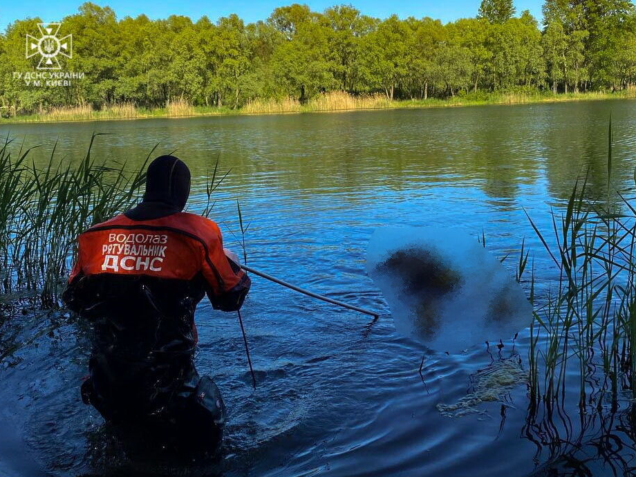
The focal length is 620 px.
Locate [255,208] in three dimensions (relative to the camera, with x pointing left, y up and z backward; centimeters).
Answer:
(119, 57, -1173)

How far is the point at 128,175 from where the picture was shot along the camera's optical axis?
17427 mm

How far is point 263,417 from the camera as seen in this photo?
409 centimetres

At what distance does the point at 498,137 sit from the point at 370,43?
47.1 m

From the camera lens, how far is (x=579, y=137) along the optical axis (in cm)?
2145

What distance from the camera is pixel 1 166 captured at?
5.89 meters

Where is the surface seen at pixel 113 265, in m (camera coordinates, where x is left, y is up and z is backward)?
(0.98, -0.13, -2.98)

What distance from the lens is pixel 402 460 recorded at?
11.6ft

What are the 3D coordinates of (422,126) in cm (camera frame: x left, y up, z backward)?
(-532, 575, -3154)

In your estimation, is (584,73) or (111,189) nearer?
(111,189)

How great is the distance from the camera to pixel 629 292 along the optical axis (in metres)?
3.82

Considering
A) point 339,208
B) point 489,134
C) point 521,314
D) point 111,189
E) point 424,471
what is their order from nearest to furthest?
point 424,471
point 521,314
point 111,189
point 339,208
point 489,134

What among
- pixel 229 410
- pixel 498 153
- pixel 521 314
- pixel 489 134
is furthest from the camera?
pixel 489 134

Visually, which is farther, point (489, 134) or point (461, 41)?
point (461, 41)

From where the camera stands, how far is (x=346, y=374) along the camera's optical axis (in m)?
4.76

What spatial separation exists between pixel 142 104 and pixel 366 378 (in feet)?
221

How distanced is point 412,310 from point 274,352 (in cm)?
122

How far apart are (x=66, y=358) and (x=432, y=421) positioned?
301 centimetres

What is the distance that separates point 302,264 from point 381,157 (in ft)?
39.3

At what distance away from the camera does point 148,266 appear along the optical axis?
2.95 metres

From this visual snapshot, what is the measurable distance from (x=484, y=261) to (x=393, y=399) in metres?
1.30

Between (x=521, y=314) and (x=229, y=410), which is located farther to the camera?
(x=521, y=314)

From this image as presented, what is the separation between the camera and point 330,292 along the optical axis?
6784 mm
